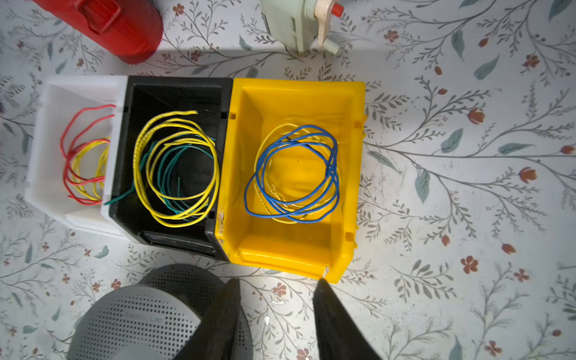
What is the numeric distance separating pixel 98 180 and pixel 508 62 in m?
0.482

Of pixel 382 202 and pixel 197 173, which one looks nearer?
pixel 382 202

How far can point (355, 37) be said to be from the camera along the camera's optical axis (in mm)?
251

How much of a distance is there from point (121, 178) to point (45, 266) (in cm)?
27.2

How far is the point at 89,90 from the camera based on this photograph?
0.239 meters

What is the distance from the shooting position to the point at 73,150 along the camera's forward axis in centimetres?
26.4

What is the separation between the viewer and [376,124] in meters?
0.241

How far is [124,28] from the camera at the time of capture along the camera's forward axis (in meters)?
0.257

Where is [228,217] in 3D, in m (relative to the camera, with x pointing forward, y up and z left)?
(0.188, -0.036, 0.046)

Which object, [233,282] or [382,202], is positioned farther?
[382,202]

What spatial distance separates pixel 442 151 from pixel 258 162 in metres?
0.207

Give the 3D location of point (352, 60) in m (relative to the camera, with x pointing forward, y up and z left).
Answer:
(0.250, 0.133, -0.093)

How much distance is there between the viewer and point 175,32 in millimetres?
300

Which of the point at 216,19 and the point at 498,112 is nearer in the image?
the point at 498,112

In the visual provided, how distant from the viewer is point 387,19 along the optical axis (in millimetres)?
245

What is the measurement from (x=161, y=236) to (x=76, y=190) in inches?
5.90

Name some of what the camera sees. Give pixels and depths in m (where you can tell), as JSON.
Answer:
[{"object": "yellow bin", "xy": [280, 252], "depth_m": 0.213}, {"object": "bright blue wire", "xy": [329, 170]}]

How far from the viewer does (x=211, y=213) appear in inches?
7.52
